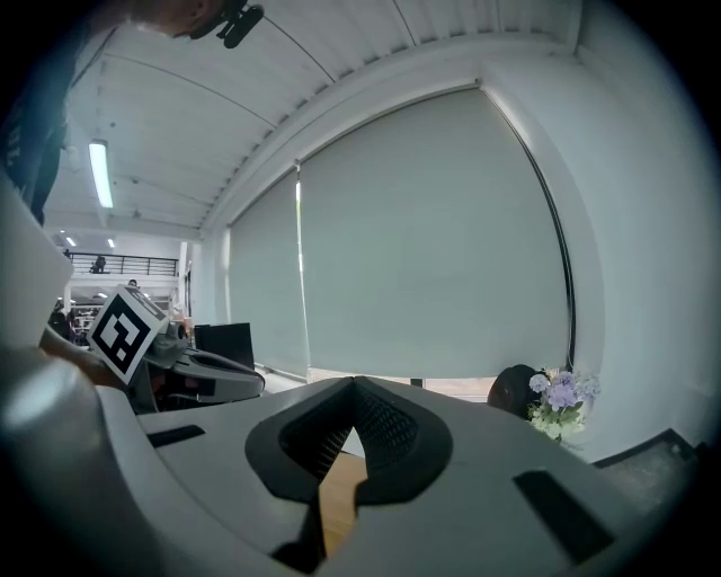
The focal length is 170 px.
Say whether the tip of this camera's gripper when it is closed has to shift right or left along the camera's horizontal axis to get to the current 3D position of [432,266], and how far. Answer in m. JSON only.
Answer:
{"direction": "right", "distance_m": 0.417}

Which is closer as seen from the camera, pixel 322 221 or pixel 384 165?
pixel 384 165

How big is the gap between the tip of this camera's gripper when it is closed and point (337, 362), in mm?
1168

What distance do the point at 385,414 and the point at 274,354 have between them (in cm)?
179.3

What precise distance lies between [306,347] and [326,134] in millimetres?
1815

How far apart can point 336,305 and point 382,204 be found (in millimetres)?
744

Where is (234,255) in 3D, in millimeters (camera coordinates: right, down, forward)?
(-1662, -507, 2016)

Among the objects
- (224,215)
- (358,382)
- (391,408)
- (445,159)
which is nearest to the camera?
(391,408)

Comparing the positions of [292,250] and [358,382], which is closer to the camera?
[358,382]

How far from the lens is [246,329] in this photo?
109.3 cm

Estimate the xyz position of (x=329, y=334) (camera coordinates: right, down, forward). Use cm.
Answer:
(-19.8, 30.4, 121.2)

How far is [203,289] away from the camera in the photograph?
7.376ft

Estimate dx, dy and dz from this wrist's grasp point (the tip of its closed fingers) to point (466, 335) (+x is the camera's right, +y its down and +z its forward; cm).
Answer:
(58.6, 17.3, 68.7)

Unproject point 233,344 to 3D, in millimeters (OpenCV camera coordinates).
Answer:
(-835, 353, 988)

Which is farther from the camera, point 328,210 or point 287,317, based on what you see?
point 287,317

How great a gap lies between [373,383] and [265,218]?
2.05 m

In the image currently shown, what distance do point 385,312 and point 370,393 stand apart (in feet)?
3.10

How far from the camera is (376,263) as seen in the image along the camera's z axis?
103.9 centimetres

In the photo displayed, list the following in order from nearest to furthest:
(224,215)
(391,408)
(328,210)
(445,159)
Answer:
1. (391,408)
2. (445,159)
3. (328,210)
4. (224,215)

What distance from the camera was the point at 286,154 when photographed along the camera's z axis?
1314 millimetres

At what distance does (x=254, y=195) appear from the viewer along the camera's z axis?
169.0 centimetres

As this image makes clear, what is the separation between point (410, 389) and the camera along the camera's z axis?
0.09 meters

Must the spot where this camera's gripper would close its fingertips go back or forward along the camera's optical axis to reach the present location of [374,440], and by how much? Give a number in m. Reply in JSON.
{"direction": "back", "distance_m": 0.028}

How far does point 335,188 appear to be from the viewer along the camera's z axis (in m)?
1.18

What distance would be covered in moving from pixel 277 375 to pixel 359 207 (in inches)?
70.88

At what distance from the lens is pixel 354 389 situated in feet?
0.32

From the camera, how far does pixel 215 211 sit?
6.265ft
